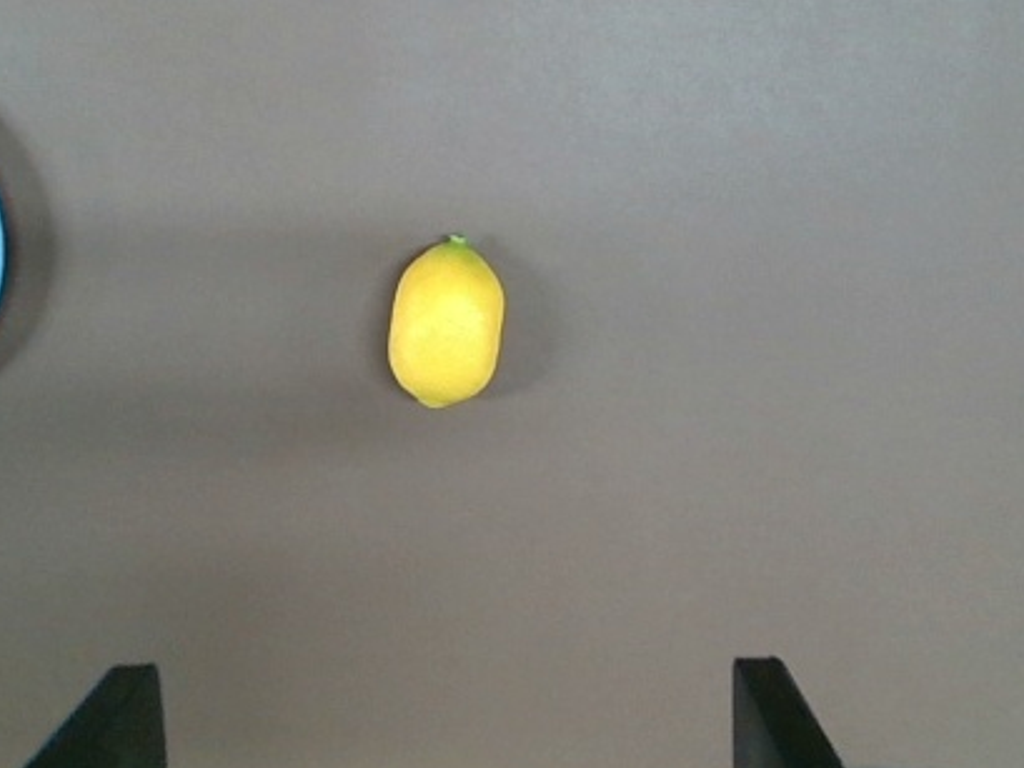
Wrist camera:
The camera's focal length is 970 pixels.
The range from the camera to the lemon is 0.490 m.
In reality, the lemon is 0.060 m wide.
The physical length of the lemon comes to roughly 0.088 m.
